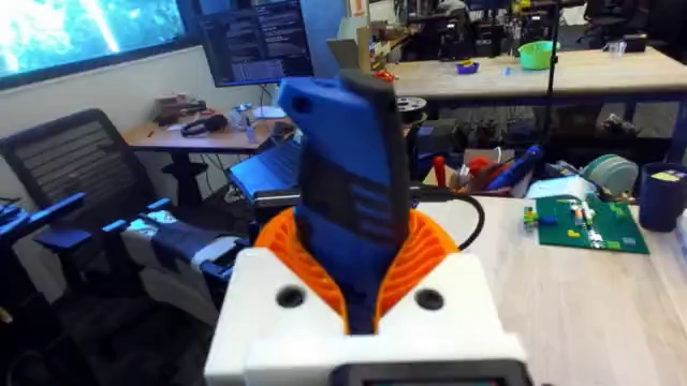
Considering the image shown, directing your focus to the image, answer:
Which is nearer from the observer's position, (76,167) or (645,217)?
(645,217)

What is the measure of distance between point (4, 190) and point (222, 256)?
1.869m

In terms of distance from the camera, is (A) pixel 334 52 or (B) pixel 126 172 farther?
(A) pixel 334 52

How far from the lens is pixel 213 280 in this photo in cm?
39.7

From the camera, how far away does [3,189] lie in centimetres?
169.8

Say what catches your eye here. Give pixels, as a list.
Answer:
- screwdriver (349, 161)

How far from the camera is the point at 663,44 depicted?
4.143 metres

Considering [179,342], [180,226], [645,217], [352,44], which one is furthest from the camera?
[352,44]

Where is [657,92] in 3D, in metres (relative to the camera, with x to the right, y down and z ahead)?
(1.414, -0.433, 1.793)

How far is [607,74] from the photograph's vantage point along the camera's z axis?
2.014m

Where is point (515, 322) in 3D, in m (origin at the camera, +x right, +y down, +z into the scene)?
(0.230, 0.186, 0.539)

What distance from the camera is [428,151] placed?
2462mm

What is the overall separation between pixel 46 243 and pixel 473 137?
7.740 ft

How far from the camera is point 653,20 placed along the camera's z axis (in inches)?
170.82

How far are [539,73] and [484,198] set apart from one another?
1.649 m

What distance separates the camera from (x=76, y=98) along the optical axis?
6.527 ft

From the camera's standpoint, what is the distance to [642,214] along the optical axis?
69.6 centimetres

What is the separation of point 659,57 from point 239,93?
106.66 inches
